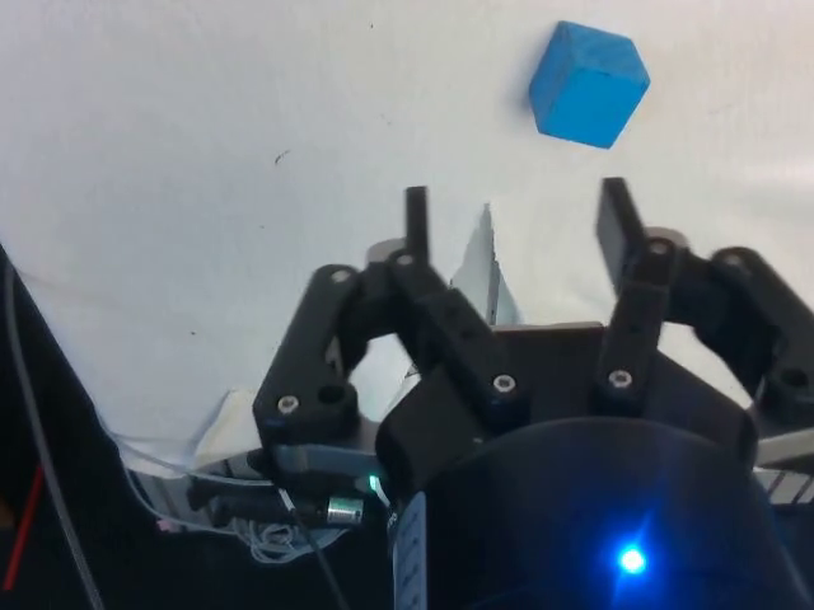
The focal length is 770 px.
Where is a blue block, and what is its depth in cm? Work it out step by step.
Location: (589, 83)
Endpoints: (574, 141), (603, 31)
Span in pixels = √((603 - 574)² + (141 - 31)²) = 114 px
Actual span ≈ 6.8 cm
Distance from the camera = focal length × actual span / span in pixels = 770 × 6.8 / 114 = 45.9 cm
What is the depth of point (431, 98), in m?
0.507
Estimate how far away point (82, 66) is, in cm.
48.2
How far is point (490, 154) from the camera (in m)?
0.544
